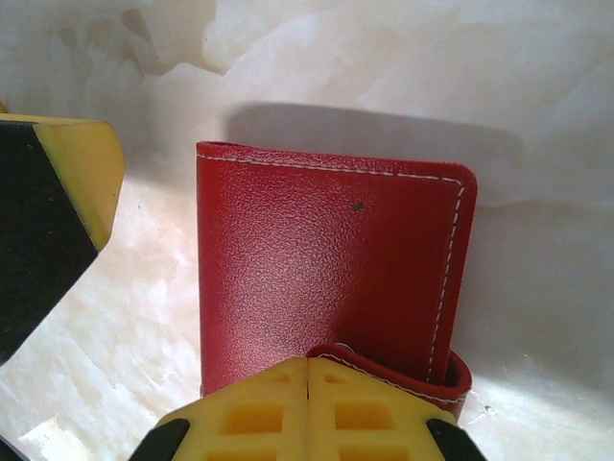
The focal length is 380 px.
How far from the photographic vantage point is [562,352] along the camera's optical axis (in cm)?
8.7

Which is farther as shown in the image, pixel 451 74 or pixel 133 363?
pixel 133 363

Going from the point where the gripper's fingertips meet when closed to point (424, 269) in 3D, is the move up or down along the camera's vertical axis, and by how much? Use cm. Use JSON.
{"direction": "up", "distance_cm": 2.8}

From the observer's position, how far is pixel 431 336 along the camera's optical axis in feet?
0.266

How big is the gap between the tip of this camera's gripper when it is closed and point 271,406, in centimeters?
2.4

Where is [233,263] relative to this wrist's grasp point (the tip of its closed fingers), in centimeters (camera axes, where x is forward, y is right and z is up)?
(0.6, -2.0, 2.8)

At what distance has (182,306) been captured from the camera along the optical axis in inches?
5.78

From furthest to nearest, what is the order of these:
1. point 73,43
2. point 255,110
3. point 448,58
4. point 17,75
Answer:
point 17,75, point 73,43, point 255,110, point 448,58

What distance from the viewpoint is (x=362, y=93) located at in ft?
0.307

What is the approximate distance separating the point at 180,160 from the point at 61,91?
2.63 inches

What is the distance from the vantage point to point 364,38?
0.090 meters

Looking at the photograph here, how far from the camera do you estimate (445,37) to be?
0.082 meters

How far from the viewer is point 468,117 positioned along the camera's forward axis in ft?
0.275

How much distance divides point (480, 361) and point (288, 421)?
5.8 cm

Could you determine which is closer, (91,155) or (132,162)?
(91,155)

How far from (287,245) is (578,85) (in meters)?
0.069

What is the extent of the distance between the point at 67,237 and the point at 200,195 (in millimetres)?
34

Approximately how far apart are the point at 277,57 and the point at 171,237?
0.247 feet

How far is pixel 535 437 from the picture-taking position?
0.310 feet

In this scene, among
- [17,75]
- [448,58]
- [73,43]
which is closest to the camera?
[448,58]

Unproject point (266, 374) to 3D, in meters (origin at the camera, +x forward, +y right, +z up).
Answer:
(0.080, -0.009, -0.030)

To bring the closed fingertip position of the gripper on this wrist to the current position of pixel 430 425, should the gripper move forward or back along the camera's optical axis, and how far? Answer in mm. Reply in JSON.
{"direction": "back", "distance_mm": 32}

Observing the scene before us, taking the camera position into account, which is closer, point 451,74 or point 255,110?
point 451,74

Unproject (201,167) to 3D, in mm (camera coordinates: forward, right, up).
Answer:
(100, -28, 18)

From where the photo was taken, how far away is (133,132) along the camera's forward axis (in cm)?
13.5

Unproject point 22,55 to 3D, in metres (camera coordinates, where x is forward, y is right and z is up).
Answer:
(0.155, -0.118, 0.074)
